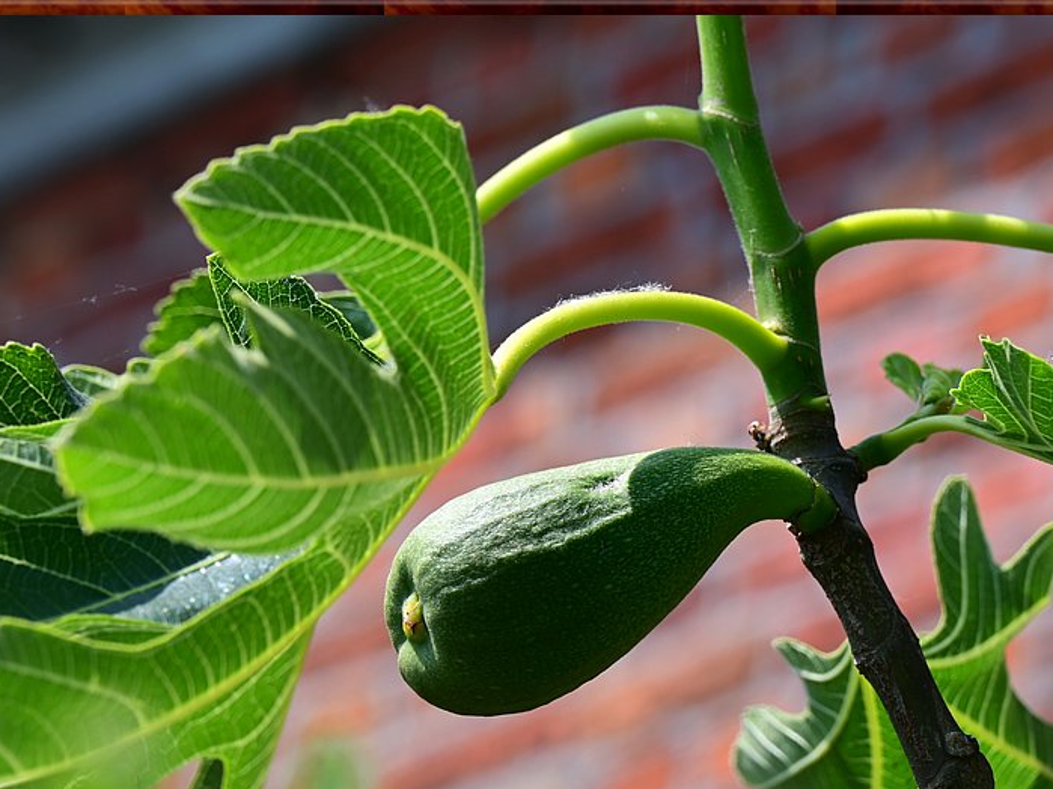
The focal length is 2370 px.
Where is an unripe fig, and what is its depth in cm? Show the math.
Position in the image: (571, 568)
Opposite edges: (393, 646), (797, 469)
Size in pixels = √((797 − 393)² + (646 − 469)²) = 441 px
Real size ≈ 6.1 cm
Distance = focal length × real size ÷ size in pixels = 2370 × 6.1 ÷ 441 = 32.8 cm
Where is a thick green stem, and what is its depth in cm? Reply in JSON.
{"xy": [838, 475], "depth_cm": 35.5}
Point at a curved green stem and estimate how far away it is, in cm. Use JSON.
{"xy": [1023, 240], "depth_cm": 38.0}
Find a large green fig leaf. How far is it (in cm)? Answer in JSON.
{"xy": [225, 490], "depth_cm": 29.0}
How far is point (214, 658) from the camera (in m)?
0.333
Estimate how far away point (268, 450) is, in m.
0.291
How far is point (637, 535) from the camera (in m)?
0.326
